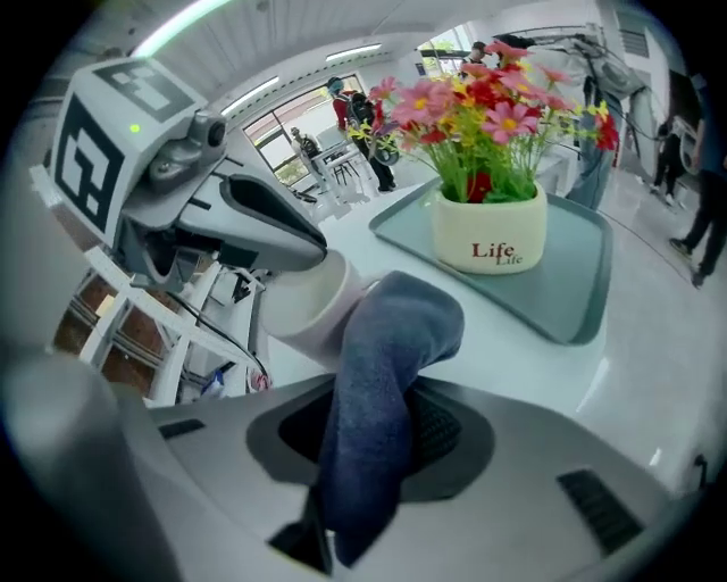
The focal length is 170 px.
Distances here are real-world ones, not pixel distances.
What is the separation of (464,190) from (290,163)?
4.772 meters

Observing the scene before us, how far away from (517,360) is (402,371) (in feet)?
0.364

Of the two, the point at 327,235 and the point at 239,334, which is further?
the point at 239,334

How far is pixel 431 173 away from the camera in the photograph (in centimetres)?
188.3

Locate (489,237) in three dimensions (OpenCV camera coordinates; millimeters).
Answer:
(105, -45, 127)

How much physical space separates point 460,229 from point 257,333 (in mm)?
1628

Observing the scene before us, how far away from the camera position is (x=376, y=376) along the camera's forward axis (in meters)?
0.068

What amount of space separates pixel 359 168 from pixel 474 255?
363.2 cm

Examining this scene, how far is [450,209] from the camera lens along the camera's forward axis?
5.36 inches

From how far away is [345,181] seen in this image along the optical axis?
3.001 meters

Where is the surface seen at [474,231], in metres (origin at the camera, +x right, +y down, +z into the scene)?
(0.093, -0.050, 0.132)

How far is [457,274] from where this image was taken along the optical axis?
0.170 meters

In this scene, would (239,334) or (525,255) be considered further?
(239,334)

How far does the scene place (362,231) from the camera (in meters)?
0.321

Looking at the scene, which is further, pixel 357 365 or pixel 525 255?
pixel 525 255

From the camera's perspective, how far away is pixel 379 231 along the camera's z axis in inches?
11.58

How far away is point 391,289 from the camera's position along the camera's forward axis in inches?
4.15

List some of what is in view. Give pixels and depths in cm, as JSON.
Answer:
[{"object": "dark blue cloth", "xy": [381, 375], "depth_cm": 6.9}]
